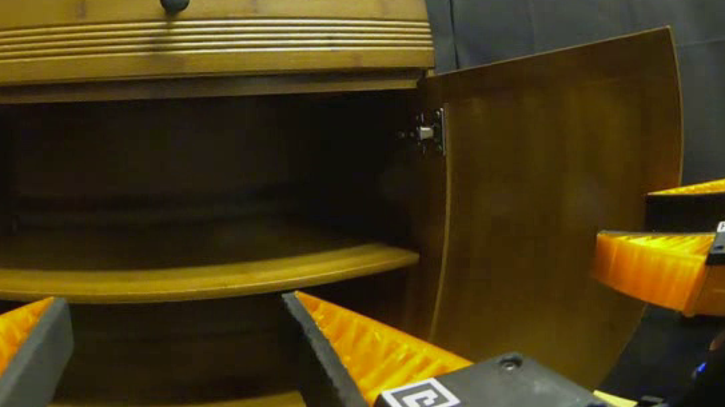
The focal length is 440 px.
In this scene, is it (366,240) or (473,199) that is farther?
(366,240)

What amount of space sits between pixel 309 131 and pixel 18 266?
55.6 cm

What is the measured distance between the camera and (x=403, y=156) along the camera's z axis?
51.1 centimetres

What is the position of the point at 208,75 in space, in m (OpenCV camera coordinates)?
(-0.134, -0.130, 0.346)

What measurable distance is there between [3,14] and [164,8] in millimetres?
158

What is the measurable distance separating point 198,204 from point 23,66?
48.1 centimetres

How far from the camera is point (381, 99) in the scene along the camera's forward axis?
0.540 metres

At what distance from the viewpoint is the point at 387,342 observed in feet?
0.417

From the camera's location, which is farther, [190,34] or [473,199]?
[473,199]

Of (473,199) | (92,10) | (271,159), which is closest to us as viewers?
(92,10)

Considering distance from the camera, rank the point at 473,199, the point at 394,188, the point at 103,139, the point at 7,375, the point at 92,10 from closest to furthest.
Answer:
the point at 7,375 → the point at 92,10 → the point at 473,199 → the point at 394,188 → the point at 103,139

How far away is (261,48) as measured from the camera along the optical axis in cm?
36.2

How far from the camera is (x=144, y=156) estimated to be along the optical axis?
25.99 inches

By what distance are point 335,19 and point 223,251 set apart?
1.108 feet

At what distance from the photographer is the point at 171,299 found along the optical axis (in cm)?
37.3

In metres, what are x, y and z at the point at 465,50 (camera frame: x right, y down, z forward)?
(0.343, -0.480, 1.208)

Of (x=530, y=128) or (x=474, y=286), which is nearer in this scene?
(x=530, y=128)

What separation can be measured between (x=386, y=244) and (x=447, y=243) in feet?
0.329

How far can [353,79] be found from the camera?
41.8cm

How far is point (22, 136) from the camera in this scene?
1.785 feet

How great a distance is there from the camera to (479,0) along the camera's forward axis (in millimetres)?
1188

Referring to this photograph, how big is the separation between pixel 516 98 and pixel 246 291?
31.4 cm

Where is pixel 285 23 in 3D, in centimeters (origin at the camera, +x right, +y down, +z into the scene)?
(-6.6, -19.3, 36.9)
